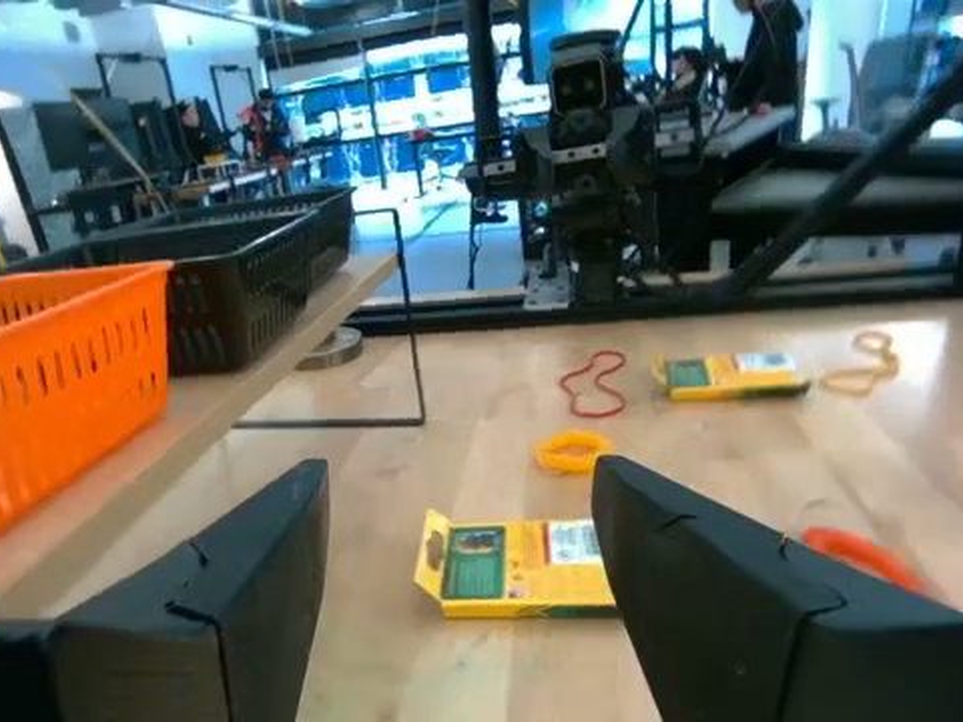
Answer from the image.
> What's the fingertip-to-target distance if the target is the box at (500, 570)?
25.8 centimeters from the fingertips.
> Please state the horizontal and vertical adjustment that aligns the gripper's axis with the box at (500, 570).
Move 4.5 centimeters to the right and 16.5 centimeters down.
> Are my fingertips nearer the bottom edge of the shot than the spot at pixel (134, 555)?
No.
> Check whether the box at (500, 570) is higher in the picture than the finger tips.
No.
